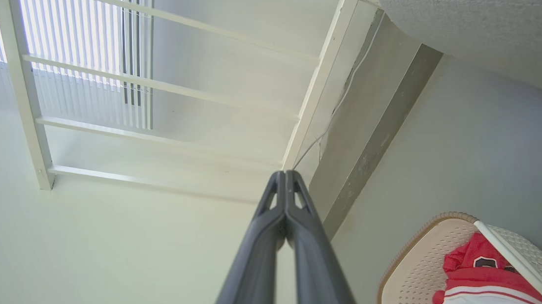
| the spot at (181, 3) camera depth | 0.70 metres |
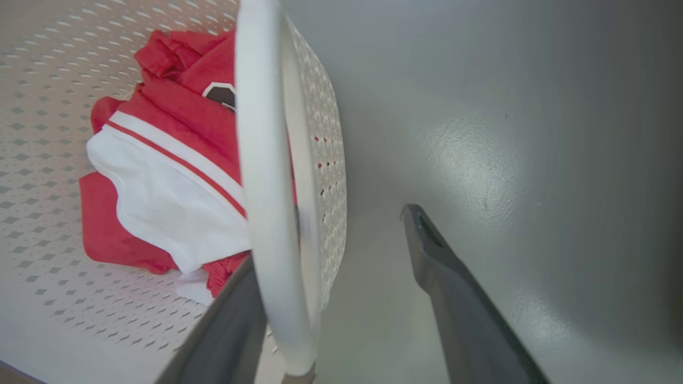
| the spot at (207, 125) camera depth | 0.17 metres |
